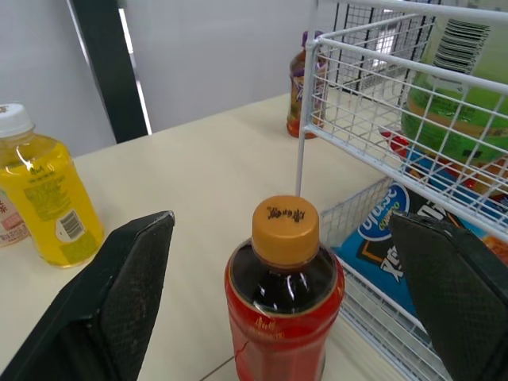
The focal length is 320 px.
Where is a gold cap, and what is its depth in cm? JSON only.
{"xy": [284, 220], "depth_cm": 13.7}
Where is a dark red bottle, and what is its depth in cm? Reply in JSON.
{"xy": [282, 278], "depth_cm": 14.7}
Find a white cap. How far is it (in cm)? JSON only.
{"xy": [14, 119], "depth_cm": 24.4}
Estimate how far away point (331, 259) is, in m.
0.163
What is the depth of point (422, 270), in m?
0.082
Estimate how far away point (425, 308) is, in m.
0.081
